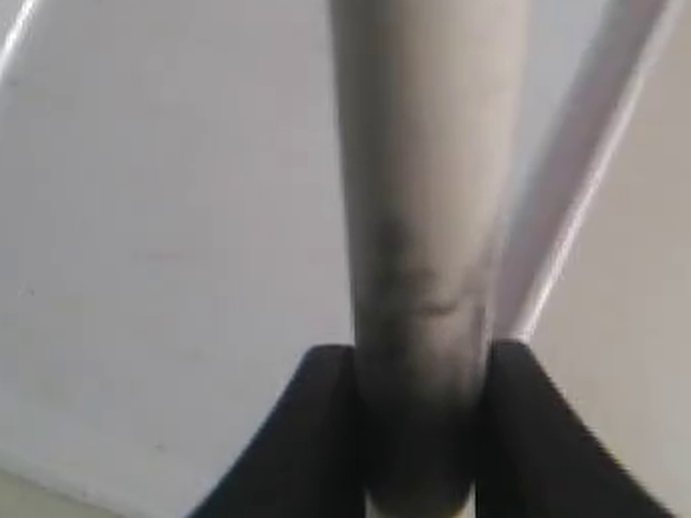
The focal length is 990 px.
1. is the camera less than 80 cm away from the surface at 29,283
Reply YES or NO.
YES
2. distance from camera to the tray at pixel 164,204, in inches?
Its depth is about 12.5 in.
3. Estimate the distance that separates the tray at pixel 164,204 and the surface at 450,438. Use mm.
Approximately 222 mm.
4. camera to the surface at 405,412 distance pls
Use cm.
The depth is 10.6 cm.
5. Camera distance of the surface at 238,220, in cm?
Around 32.1 cm.
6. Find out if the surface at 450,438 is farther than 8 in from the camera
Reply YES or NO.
NO
